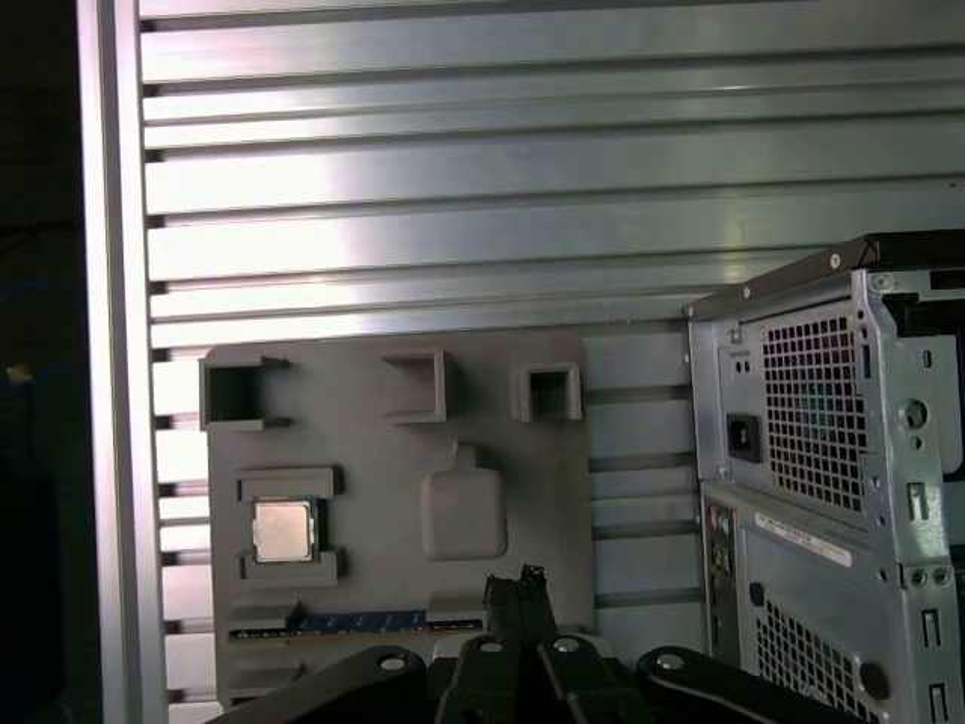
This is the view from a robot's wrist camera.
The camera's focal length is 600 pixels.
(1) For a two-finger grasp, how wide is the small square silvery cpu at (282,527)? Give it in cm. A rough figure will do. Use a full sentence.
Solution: Width-wise, the small square silvery cpu at (282,527) comes in at 3 cm.
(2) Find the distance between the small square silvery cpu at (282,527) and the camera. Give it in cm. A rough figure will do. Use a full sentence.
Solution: The small square silvery cpu at (282,527) is at a depth of 33 cm.
